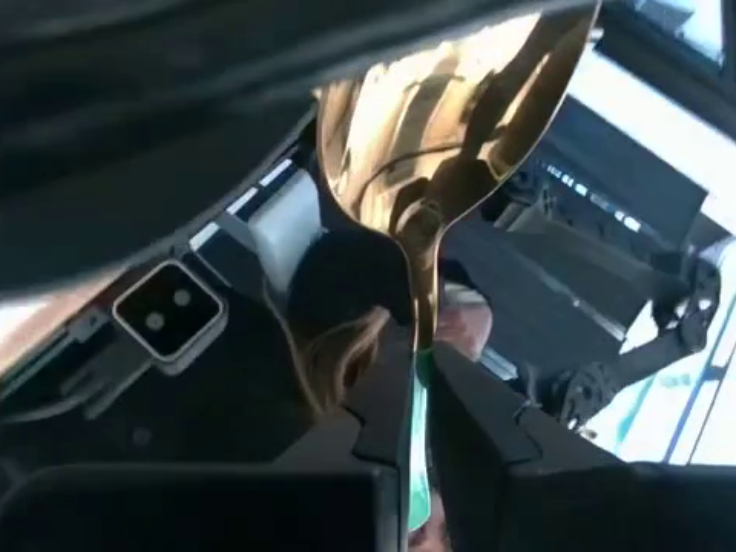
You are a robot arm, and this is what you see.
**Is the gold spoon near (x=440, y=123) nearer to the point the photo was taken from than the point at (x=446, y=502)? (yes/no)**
no

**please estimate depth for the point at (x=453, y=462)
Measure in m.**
0.080 metres

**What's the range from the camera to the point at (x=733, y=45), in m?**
0.392 metres

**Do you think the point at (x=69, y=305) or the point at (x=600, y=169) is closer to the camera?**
the point at (x=69, y=305)

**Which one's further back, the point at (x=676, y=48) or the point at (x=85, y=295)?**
the point at (x=676, y=48)

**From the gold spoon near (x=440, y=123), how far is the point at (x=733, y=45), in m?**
0.418 metres

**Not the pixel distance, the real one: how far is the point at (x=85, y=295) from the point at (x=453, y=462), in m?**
0.227 metres

